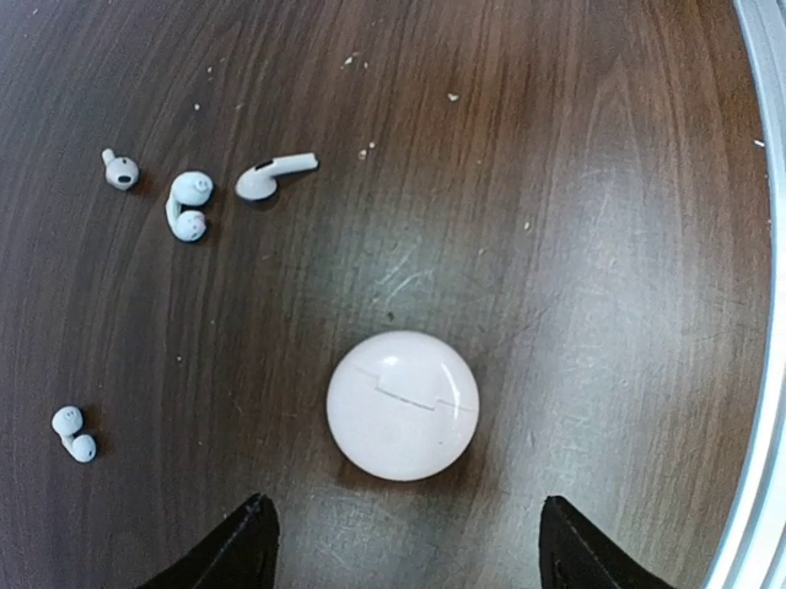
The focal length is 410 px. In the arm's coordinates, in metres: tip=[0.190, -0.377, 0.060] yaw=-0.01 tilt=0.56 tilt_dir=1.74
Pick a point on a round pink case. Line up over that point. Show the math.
Round pink case: at (400, 405)
Spot straight below the gripper: (418, 483)
Offset right in the image: about -0.005 m
Offset up in the image: about 0.027 m
Image right, in the arm's axes = (cos(yaw), sin(yaw)) = (cos(-0.01), sin(-0.01)) = (1.000, -0.010)
Image up, in the arm's axes = (-sin(yaw), cos(yaw)) = (0.010, 1.000)
Move = offset right * image right + offset up * image up = -0.005 * (1.000, -0.010) + 0.027 * (0.010, 1.000) = (-0.005, 0.027) m
Goal = tip + move = (0.190, -0.377) + (-0.005, 0.027) = (0.185, -0.350) m
Distance to move = sqrt((-0.005)^2 + 0.027^2) = 0.027 m
Already lined up (within 0.02 m)? 0.027 >= 0.02, so no
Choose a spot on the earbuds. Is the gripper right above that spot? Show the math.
Earbuds: at (190, 188)
Spot straight below the gripper: (418, 483)
Offset right in the image: about -0.091 m
Offset up in the image: about 0.106 m
Image right, in the arm's axes = (cos(yaw), sin(yaw)) = (cos(-0.01), sin(-0.01)) = (1.000, -0.010)
Image up, in the arm's axes = (-sin(yaw), cos(yaw)) = (0.010, 1.000)
Move = offset right * image right + offset up * image up = -0.091 * (1.000, -0.010) + 0.106 * (0.010, 1.000) = (-0.090, 0.107) m
Goal = tip + move = (0.190, -0.377) + (-0.090, 0.107) = (0.100, -0.270) m
Distance to move = sqrt((-0.090)^2 + 0.107^2) = 0.140 m
Lined up (within 0.02 m)? 0.140 >= 0.02, so no
